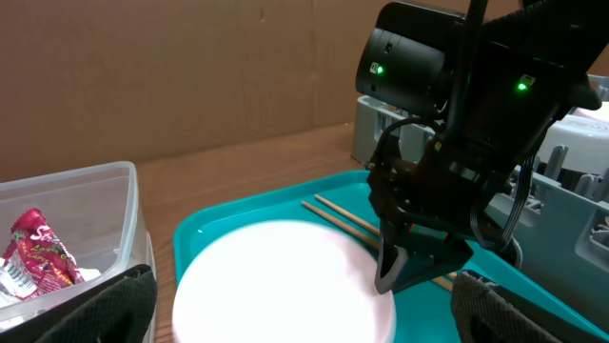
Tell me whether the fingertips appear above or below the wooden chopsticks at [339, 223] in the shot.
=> below
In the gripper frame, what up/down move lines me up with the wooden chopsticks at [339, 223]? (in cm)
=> down: 15.5 centimetres
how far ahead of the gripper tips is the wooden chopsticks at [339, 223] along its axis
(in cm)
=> around 24.8 centimetres
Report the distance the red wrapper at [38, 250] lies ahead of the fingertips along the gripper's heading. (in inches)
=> around 4.7 inches
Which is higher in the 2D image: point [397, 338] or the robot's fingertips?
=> the robot's fingertips
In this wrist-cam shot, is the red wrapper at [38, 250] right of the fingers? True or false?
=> false
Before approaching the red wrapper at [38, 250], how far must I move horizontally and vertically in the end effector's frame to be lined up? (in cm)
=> left: 21.2 centimetres, then down: 9.0 centimetres
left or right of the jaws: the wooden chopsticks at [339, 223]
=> right
